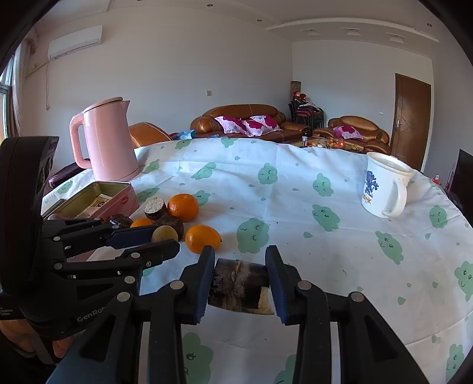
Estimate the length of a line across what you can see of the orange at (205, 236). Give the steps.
True size ≈ 4.0 cm
Edges: (185, 243), (218, 233)
Size in pixels = sqrt((218 - 185)^2 + (243 - 233)^2) = 34 px
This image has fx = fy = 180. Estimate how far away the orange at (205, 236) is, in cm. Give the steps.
Distance from the camera = focal length * true size / size in pixels = 180 * 4.0 / 34 = 21.2 cm
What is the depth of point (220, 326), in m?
0.133
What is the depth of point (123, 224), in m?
0.215
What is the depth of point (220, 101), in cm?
278.3
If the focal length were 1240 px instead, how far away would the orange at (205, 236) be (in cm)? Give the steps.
Distance from the camera = focal length * true size / size in pixels = 1240 * 4.0 / 34 = 145.9 cm
